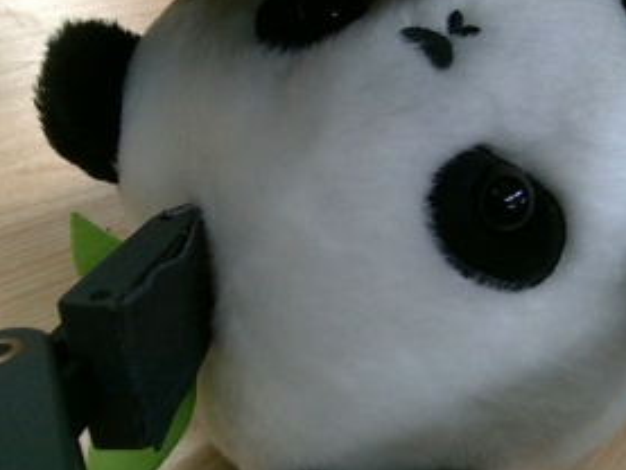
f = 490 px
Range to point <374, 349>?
8.4 cm.
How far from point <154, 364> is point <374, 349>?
Somewhere around 3.5 cm.
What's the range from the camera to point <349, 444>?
Point <349, 444> sits about 8.4 cm away.
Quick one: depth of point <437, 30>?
Roughly 8.1 cm from the viewpoint.
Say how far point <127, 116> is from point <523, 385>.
Estimated: 10.2 cm.
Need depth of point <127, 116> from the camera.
Looks like 11.9 cm.
